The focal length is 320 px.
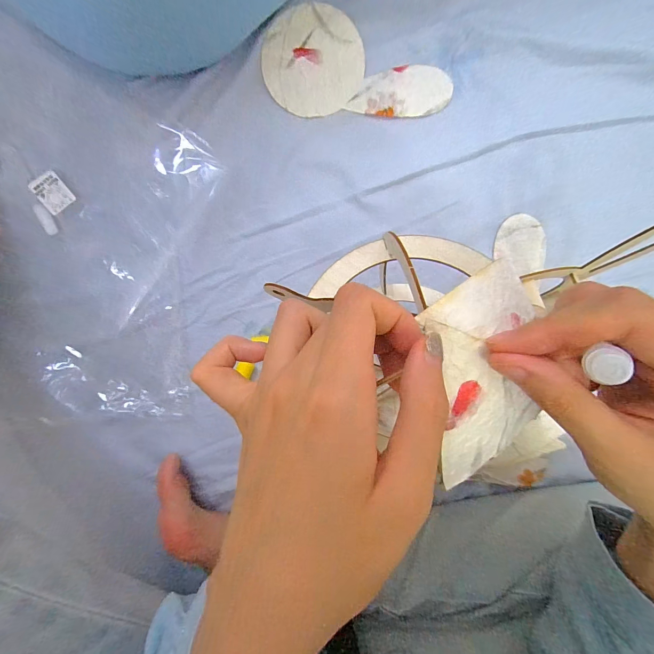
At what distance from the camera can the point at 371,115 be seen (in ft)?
1.12

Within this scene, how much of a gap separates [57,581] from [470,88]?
0.57 meters

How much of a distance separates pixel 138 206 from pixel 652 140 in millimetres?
540

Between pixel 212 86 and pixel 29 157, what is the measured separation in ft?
0.71

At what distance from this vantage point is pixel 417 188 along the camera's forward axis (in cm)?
33.8

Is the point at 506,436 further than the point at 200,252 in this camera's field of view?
No

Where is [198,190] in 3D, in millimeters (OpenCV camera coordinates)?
(-139, -148, 342)

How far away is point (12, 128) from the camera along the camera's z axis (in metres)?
0.34

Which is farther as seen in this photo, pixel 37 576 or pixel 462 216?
pixel 462 216

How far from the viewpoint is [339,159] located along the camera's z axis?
1.114 ft

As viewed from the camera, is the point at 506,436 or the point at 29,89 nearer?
the point at 506,436

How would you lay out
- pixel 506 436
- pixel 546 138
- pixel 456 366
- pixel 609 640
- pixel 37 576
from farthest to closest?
pixel 546 138, pixel 37 576, pixel 609 640, pixel 506 436, pixel 456 366

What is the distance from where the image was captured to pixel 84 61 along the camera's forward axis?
33.8 centimetres

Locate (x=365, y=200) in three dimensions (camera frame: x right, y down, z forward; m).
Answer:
(0.042, -0.136, 0.340)

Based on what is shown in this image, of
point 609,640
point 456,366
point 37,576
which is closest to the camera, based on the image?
point 456,366

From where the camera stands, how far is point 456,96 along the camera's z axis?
33.4 cm

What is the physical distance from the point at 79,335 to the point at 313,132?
1.117 feet

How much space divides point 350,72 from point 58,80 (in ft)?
1.03

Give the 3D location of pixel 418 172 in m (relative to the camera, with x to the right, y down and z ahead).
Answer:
(0.098, -0.165, 0.337)

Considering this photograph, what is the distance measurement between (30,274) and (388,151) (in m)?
0.41

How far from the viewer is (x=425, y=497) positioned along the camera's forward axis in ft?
0.38

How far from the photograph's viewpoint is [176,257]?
34.9 cm

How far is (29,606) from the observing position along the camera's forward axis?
215 mm
